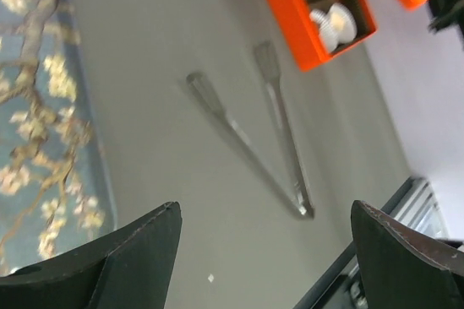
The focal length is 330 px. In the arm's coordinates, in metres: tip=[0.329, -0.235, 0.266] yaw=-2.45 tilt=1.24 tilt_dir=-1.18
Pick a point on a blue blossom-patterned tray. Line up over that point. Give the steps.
Blue blossom-patterned tray: at (51, 203)
Spot straight below the gripper: (111, 233)
Gap right in the image ≈ -0.056 m
Gap up in the image ≈ 0.025 m
Image right, in the arm's axes = (cos(yaw), sin(yaw)) = (cos(-2.45), sin(-2.45)) = (-0.770, -0.638)
Image up, in the arm's axes = (-sin(yaw), cos(yaw)) = (0.638, -0.770)
Move = gap right × image right + gap up × image up = -0.056 × (-0.770, -0.638) + 0.025 × (0.638, -0.770) = (0.059, 0.016) m
New position = tip + move = (0.329, -0.235) + (0.059, 0.016) = (0.388, -0.219) m
Length of the move = √(0.059² + 0.016²) = 0.061 m
Lined up already (within 0.02 m)? 0.061 ≥ 0.02, so no
